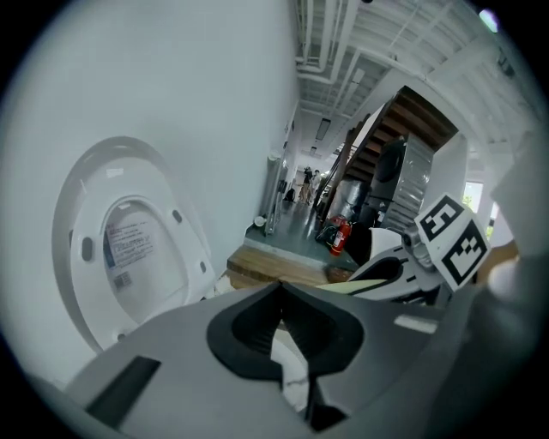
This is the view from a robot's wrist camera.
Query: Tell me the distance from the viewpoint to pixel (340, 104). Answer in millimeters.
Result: Approx. 1803 millimeters.
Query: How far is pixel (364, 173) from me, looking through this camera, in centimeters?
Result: Approx. 261.8 centimeters.
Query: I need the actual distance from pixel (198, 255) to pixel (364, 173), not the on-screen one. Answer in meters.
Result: Approx. 3.459 meters.
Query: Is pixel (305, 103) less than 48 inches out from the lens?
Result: No.
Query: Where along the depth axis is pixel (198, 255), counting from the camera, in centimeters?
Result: Approx. 37.5 centimeters.
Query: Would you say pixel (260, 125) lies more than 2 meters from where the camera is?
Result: No.
